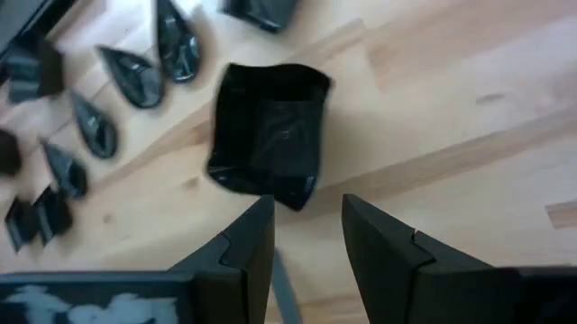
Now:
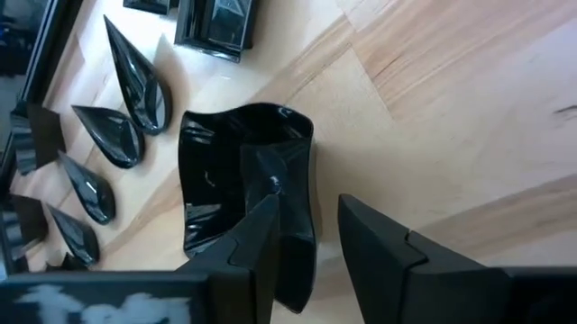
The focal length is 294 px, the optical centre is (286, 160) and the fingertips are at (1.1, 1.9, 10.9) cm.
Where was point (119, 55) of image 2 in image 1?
[161, 9]
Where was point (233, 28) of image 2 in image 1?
[273, 9]
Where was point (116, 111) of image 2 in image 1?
[140, 57]
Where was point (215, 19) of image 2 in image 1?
[258, 0]
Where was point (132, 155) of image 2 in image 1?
[150, 97]
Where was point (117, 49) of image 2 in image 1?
[161, 4]
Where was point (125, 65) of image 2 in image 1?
[163, 19]
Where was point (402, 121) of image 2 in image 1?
[387, 96]
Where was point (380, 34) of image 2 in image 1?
[384, 35]
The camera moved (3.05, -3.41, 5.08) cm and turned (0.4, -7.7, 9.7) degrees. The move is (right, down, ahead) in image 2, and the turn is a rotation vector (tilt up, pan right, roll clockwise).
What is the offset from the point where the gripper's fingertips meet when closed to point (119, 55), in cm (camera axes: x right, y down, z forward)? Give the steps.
Match in image 1: (161, 9)
Lens distortion: small
Without the rotation = (161, 9) rotated by (-0.4, 7.7, -9.7) degrees = (184, 38)
Shift in x = 184 − 119 = 65 px
Pixels from centre = 184 − 286 = -102 px
Depth = (focal length × move right − pixels from centre × move ahead) ÷ shift = (294 × 3.05 − (-102) × 5.08) ÷ 65 = (896.7 − (-518.16)) ÷ 65 = 1414.86 ÷ 65 = 21.8 cm
Right of the camera ≈ -12.5 cm
Down from the camera ≈ -7.9 cm
From the fingertips = (right, down, depth) − fingertips = (-12.5, -7.9, 21.8) − (1.1, 1.9, 10.9) = (-13.6, -9.8, 10.9) cm
Would the fingertips close on that exact spot? no
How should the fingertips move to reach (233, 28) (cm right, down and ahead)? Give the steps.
Match in image 1: (273, 9)
Lens distortion: small
Without the rotation = (273, 9) rotated by (-0.4, 7.7, -9.7) degrees = (287, 13)
Shift in x = 287 − 233 = 54 px
Pixels from centre = 287 − 286 = 1 px
Depth = (focal length × move right − pixels from centre × move ahead) ÷ shift = (294 × 3.05 − 1 × 5.08) ÷ 54 = (896.7 − 5.08) ÷ 54 = 891.62 ÷ 54 = 16.5 cm
Right of the camera = (x − centre x) × depth ÷ focal length = (233 − 286) × 16.5 ÷ 294 = -3.0 cm
Down from the camera = (y − centre y) × depth ÷ focal length = (28 − 160) × 16.5 ÷ 294 = -7.4 cm
From the fingertips = (right, down, depth) − fingertips = (-3.0, -7.4, 16.5) − (1.1, 1.9, 10.9) = (-4.1, -9.3, 5.6) cm
Would the fingertips close on that exact spot? no
